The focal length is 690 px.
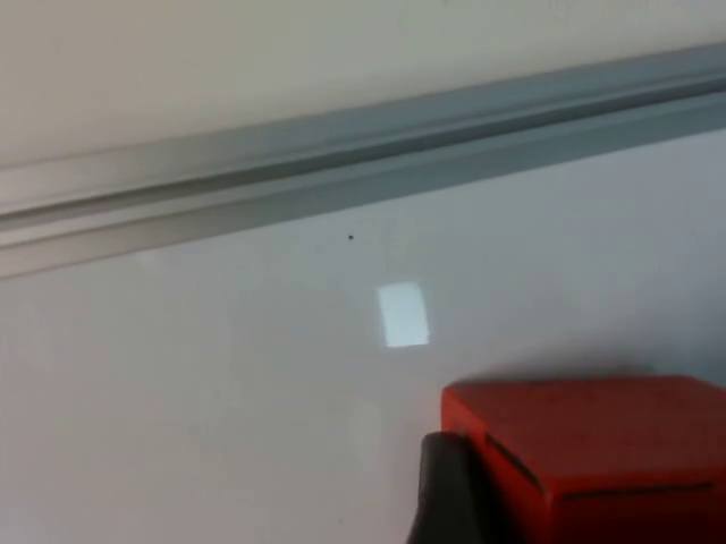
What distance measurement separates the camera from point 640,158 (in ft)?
0.485

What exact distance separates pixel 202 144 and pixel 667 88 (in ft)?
0.320

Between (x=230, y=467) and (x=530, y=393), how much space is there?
0.058 meters

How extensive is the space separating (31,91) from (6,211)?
21 mm

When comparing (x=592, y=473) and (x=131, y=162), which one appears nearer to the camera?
(x=592, y=473)

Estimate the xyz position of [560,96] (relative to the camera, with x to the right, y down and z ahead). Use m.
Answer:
(0.039, -0.038, 0.142)

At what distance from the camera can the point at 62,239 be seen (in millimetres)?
120

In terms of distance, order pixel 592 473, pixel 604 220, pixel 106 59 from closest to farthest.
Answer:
pixel 592 473 < pixel 106 59 < pixel 604 220

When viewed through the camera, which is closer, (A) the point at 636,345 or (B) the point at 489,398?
(B) the point at 489,398

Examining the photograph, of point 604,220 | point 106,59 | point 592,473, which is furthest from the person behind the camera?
point 604,220

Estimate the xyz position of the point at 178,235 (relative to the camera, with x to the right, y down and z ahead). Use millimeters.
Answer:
(-34, -9, 125)

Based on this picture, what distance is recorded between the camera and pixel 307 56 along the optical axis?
130 millimetres

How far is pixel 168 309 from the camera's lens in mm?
125

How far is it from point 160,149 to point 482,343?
2.85 inches

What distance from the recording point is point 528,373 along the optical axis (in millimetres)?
145

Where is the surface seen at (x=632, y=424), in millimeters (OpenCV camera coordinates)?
(41, 22, 109)

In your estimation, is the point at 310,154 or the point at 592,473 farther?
the point at 310,154

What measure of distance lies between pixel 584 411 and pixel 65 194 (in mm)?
95

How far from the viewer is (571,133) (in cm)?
14.4

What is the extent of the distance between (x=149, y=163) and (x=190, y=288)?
23 mm

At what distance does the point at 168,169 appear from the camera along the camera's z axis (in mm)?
123

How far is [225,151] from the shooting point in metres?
0.125

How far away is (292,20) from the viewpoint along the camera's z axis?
5.08 inches
